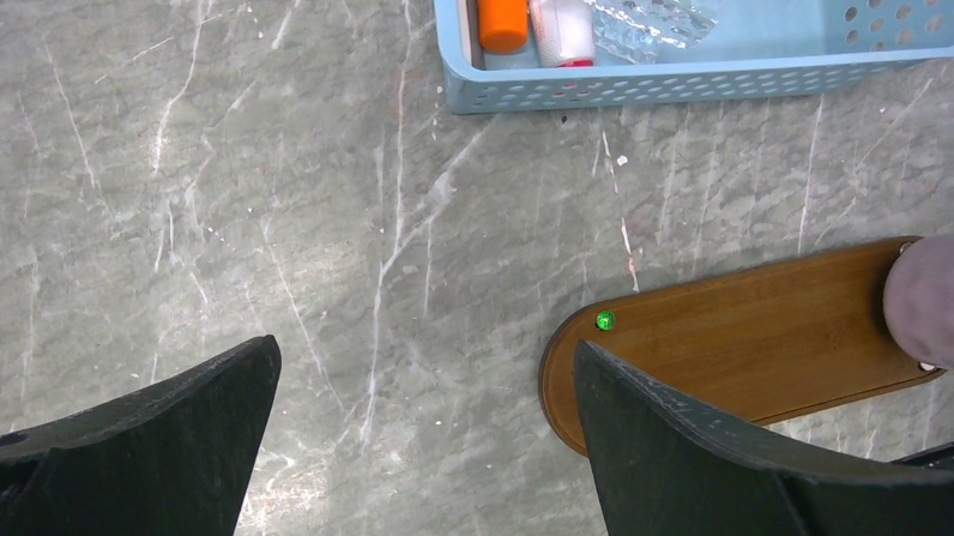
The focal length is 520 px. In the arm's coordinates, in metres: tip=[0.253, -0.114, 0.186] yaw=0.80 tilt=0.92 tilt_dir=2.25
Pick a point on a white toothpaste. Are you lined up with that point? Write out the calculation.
White toothpaste: at (565, 30)
Spot straight below the gripper: (390, 326)
Offset right in the image ≈ 0.097 m
Offset up in the image ≈ 0.173 m
Image right, in the arm's axes = (cos(yaw), sin(yaw)) = (cos(0.80), sin(0.80)) = (0.697, 0.717)
Image up, in the arm's axes = (-sin(yaw), cos(yaw)) = (-0.717, 0.697)
Move = offset right × image right + offset up × image up = 0.097 × (0.697, 0.717) + 0.173 × (-0.717, 0.697) = (-0.056, 0.190) m
New position = tip + move = (0.253, -0.114) + (-0.056, 0.190) = (0.197, 0.076) m
Distance to move = √((-0.056)² + 0.190²) = 0.198 m
Lined up (within 0.02 m)? 0.198 ≥ 0.02, so no
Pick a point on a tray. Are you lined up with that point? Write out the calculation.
Tray: at (753, 336)
Spot straight below the gripper: (390, 326)
Offset right in the image ≈ 0.230 m
Offset up in the image ≈ -0.005 m
Image right, in the arm's axes = (cos(yaw), sin(yaw)) = (cos(0.80), sin(0.80)) = (0.697, 0.717)
Image up, in the arm's axes = (-sin(yaw), cos(yaw)) = (-0.717, 0.697)
Move = offset right × image right + offset up × image up = 0.230 × (0.697, 0.717) + (-0.005) × (-0.717, 0.697) = (0.164, 0.161) m
New position = tip + move = (0.253, -0.114) + (0.164, 0.161) = (0.417, 0.047) m
Distance to move = √(0.164² + 0.161²) = 0.230 m
Lined up (within 0.02 m)? 0.230 ≥ 0.02, so no
